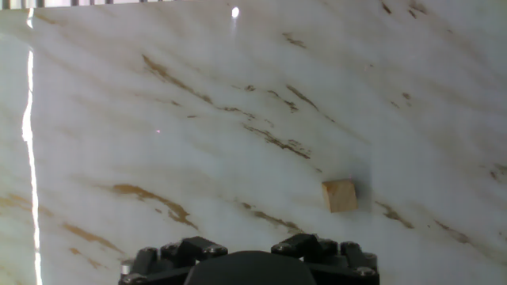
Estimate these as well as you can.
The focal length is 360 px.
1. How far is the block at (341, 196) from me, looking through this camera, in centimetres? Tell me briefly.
Looking through the camera, the block at (341, 196) is about 39.8 centimetres away.
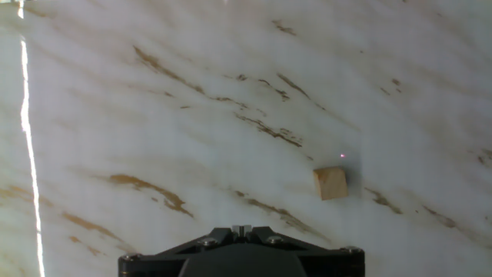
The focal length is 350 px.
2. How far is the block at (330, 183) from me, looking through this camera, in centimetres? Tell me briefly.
Looking through the camera, the block at (330, 183) is about 39.6 centimetres away.
